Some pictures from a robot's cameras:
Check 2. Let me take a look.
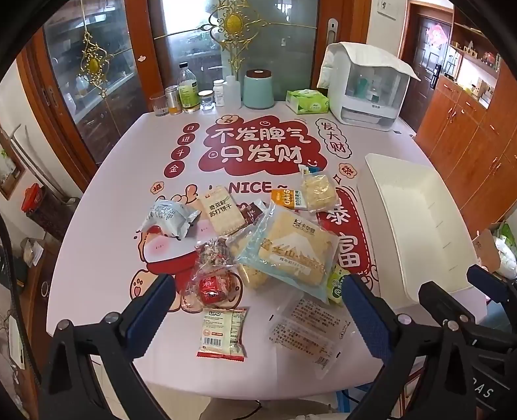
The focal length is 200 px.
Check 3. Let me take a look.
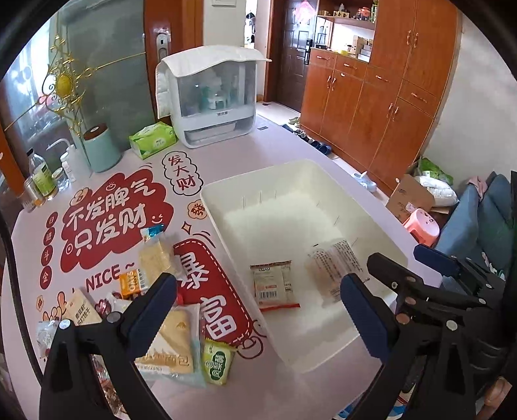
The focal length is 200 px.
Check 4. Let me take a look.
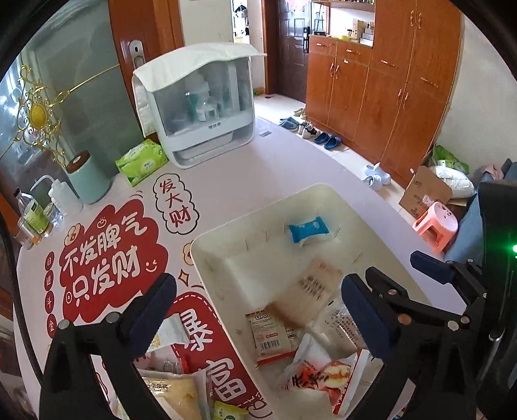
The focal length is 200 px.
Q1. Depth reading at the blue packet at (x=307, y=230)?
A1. approx. 0.328 metres

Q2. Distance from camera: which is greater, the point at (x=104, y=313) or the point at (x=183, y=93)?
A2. the point at (x=183, y=93)

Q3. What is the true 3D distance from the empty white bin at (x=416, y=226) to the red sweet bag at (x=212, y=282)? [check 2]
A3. approx. 0.436 metres

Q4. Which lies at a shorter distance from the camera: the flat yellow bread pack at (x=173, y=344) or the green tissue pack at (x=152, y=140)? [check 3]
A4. the flat yellow bread pack

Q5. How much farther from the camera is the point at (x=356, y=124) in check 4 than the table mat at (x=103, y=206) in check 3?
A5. 1.142 metres

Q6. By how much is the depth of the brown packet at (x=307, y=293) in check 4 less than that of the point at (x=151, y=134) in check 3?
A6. 0.254 metres

